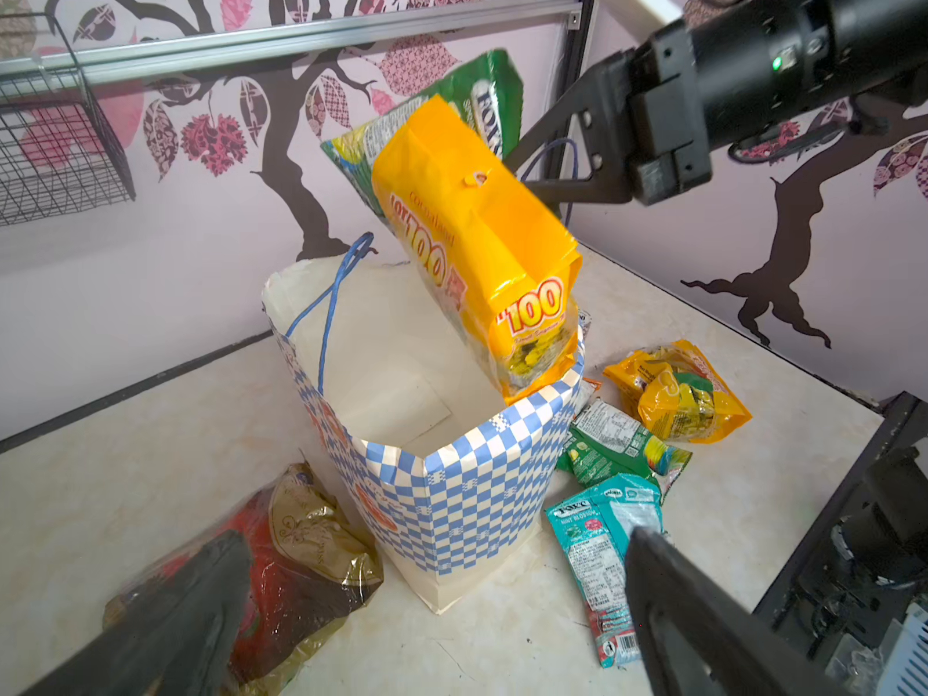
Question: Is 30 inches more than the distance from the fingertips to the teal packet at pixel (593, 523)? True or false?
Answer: True.

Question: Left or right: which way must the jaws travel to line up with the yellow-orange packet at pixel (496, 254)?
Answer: In the photo, the yellow-orange packet at pixel (496, 254) is found to the right of the gripper.

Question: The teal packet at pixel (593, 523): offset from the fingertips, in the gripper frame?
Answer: The hand-frame displacement from the fingertips to the teal packet at pixel (593, 523) is 7.4 inches right, 11.6 inches down and 9.6 inches forward.

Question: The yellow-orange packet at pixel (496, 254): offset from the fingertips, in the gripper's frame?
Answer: Measured from the fingertips in the gripper frame, the yellow-orange packet at pixel (496, 254) lies 1.3 inches right, 1.4 inches up and 4.7 inches forward.

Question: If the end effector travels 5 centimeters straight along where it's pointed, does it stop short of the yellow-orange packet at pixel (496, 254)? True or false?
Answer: True.

